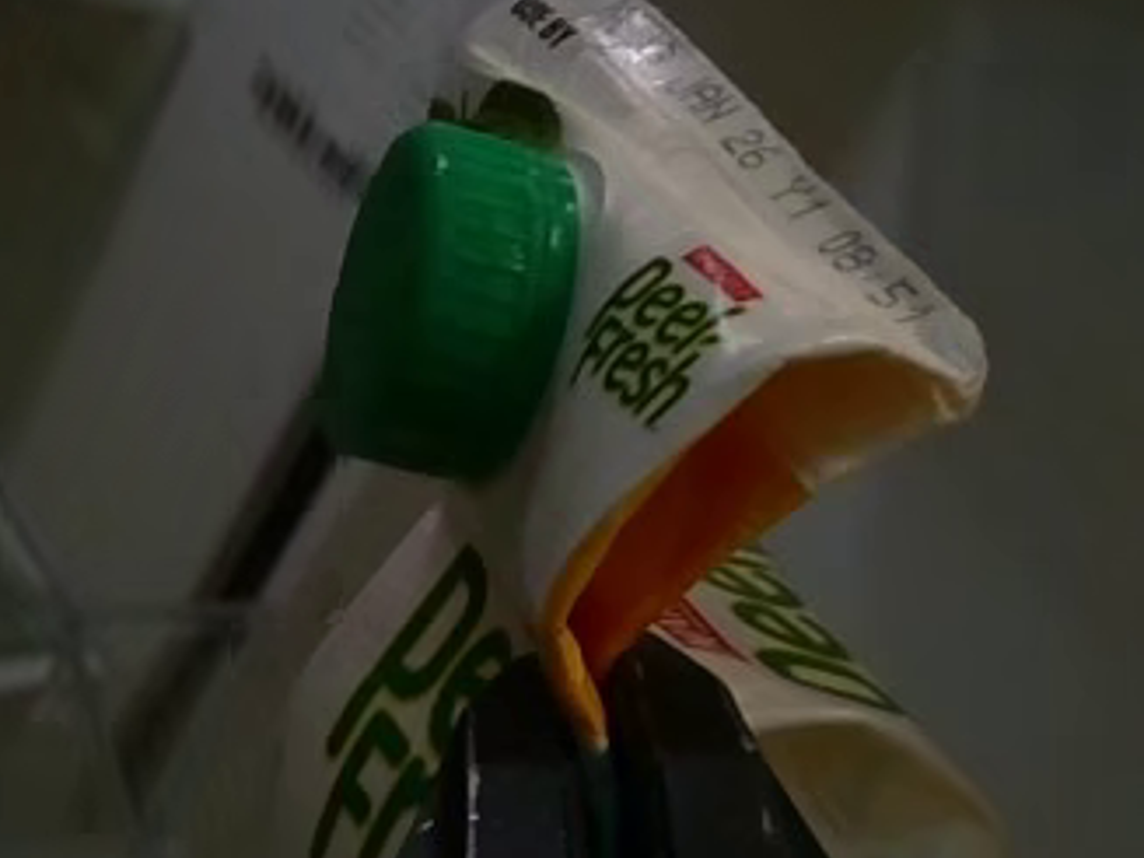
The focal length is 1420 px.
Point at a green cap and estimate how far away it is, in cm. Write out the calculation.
Location: (460, 278)
Opposite edges: (411, 467), (493, 137)
Apparent span = √((493 − 411)² + (467 − 137)²) = 340 px
Actual span ≈ 2.6 cm
Distance = focal length × actual span / apparent span = 1420 × 2.6 / 340 = 10.9 cm
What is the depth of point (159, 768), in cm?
39.5
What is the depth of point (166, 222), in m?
0.429
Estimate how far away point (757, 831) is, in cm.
7.9
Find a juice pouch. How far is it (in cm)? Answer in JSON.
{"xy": [613, 316], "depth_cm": 9.9}
